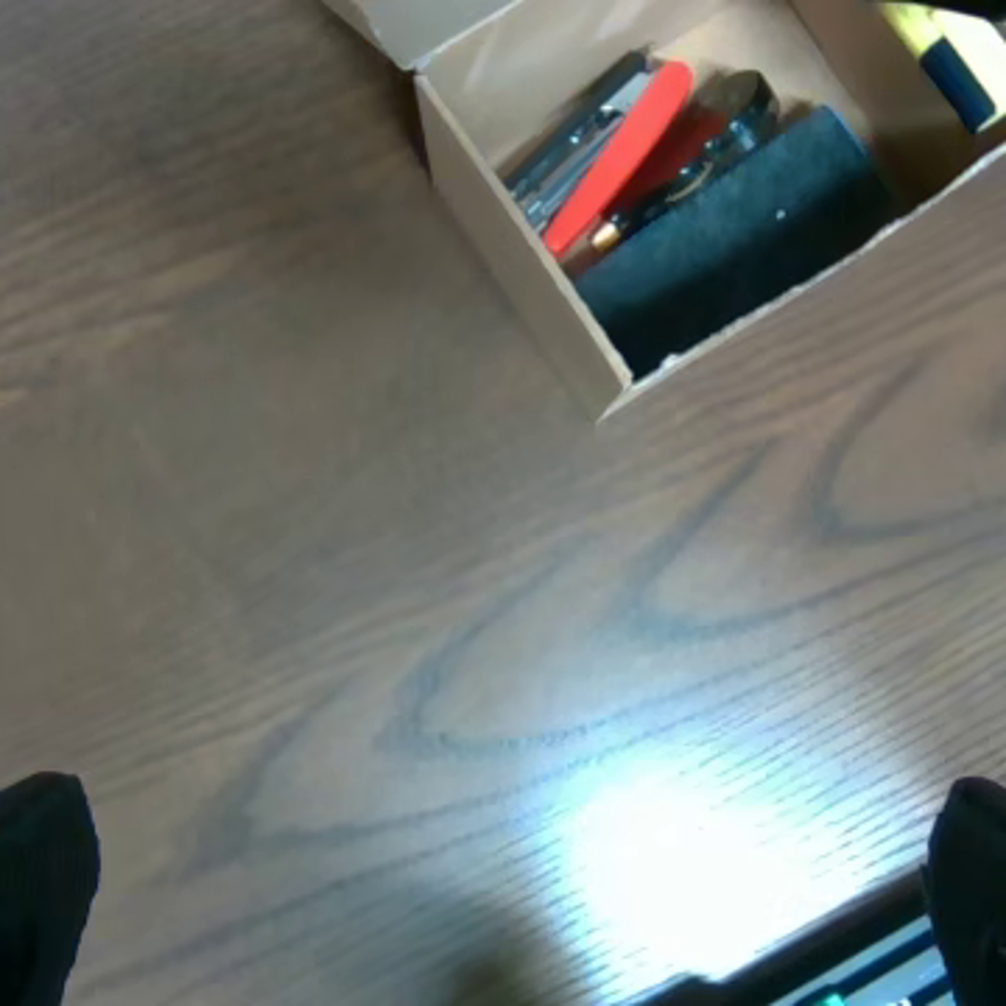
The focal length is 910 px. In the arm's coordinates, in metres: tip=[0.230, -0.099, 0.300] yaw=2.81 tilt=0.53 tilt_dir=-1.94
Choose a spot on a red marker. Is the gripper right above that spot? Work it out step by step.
Red marker: at (655, 110)
Spot straight below the gripper: (483, 632)
Error right in the picture ≈ 0.072 m
Error up in the picture ≈ 0.228 m
Picture right, in the arm's axes = (cos(yaw), sin(yaw)) = (cos(2.81), sin(2.81)) = (-0.946, 0.326)
Picture up, in the arm's axes = (-sin(yaw), cos(yaw)) = (-0.326, -0.946)
Move = error right · picture right + error up · picture up = 0.072 · (-0.946, 0.326) + 0.228 · (-0.326, -0.946) = (-0.142, -0.192) m
New position = tip + move = (0.230, -0.099) + (-0.142, -0.192) = (0.088, -0.291) m
Distance to move = √((-0.142)² + (-0.192)²) = 0.239 m
Lined up (within 0.02 m)? 0.239 ≥ 0.02, so no
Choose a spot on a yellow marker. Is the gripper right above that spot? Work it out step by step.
Yellow marker: at (959, 46)
Spot straight below the gripper: (483, 632)
Error right in the picture ≈ 0.165 m
Error up in the picture ≈ 0.213 m
Picture right, in the arm's axes = (cos(yaw), sin(yaw)) = (cos(2.81), sin(2.81)) = (-0.946, 0.326)
Picture up, in the arm's axes = (-sin(yaw), cos(yaw)) = (-0.326, -0.946)
Move = error right · picture right + error up · picture up = 0.165 · (-0.946, 0.326) + 0.213 · (-0.326, -0.946) = (-0.226, -0.148) m
New position = tip + move = (0.230, -0.099) + (-0.226, -0.148) = (0.004, -0.247) m
Distance to move = √((-0.226)² + (-0.148)²) = 0.270 m
Lined up (within 0.02 m)? 0.270 ≥ 0.02, so no
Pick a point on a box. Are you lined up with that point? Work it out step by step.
Box: at (507, 57)
Spot straight below the gripper: (483, 632)
Error right in the picture ≈ 0.006 m
Error up in the picture ≈ 0.222 m
Picture right, in the arm's axes = (cos(yaw), sin(yaw)) = (cos(2.81), sin(2.81)) = (-0.946, 0.326)
Picture up, in the arm's axes = (-sin(yaw), cos(yaw)) = (-0.326, -0.946)
Move = error right · picture right + error up · picture up = 0.006 · (-0.946, 0.326) + 0.222 · (-0.326, -0.946) = (-0.078, -0.208) m
New position = tip + move = (0.230, -0.099) + (-0.078, -0.208) = (0.152, -0.307) m
Distance to move = √((-0.078)² + (-0.208)²) = 0.222 m
Lined up (within 0.02 m)? 0.222 ≥ 0.02, so no
